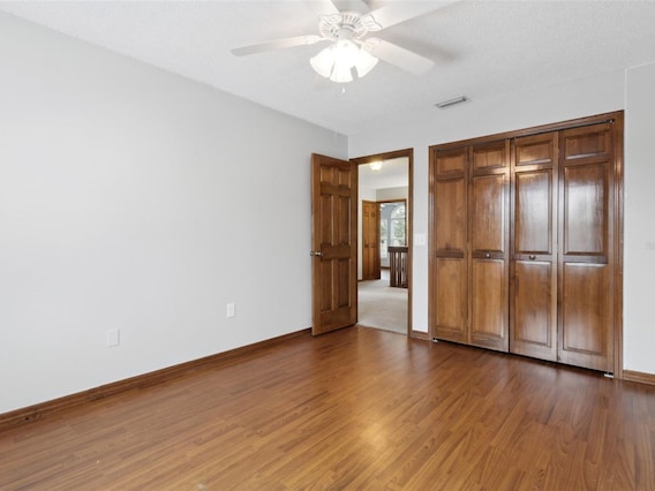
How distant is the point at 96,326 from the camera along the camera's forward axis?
8.19ft

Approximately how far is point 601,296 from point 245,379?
3.11 m

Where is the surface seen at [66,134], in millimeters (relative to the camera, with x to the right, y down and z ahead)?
(-1800, -766, 2349)

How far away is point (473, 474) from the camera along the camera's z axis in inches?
67.9

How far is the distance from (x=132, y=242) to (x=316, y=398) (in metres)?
1.85

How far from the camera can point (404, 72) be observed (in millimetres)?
2929

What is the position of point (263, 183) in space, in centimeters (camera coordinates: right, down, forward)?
(-69, -66, 370)

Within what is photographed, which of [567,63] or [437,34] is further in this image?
[567,63]

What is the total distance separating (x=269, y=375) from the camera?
2.97 meters

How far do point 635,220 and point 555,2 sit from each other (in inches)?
73.1

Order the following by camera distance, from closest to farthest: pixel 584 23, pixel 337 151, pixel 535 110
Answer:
pixel 584 23
pixel 535 110
pixel 337 151

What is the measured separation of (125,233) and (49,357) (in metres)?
0.97

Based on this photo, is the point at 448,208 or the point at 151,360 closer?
the point at 151,360

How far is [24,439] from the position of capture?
199cm

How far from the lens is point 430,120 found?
156 inches

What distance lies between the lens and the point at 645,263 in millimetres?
2855

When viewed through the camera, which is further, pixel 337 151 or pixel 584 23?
pixel 337 151

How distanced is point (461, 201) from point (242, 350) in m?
2.78

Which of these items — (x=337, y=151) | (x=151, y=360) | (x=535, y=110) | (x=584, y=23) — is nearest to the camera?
(x=584, y=23)

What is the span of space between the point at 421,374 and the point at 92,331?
8.54ft

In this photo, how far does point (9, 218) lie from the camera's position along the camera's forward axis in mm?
2125

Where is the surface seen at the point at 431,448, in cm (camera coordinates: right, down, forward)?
(57, 111, 192)

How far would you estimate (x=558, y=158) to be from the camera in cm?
322
